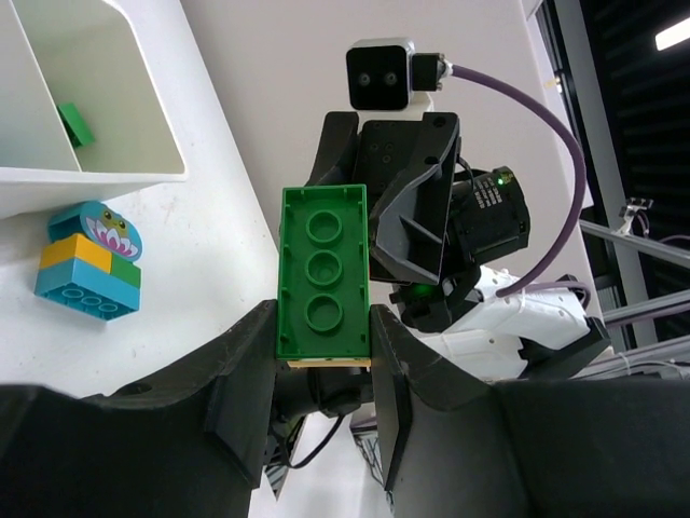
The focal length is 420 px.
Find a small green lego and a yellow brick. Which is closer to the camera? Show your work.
Small green lego: pixel (78, 130), depth: about 31.9 cm
Yellow brick: pixel (78, 247), depth: about 28.7 cm
Depths: 28.7 < 31.9
Closer to the camera: yellow brick
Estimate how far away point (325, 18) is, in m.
0.723
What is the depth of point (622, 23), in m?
3.120
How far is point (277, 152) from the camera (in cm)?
78.3
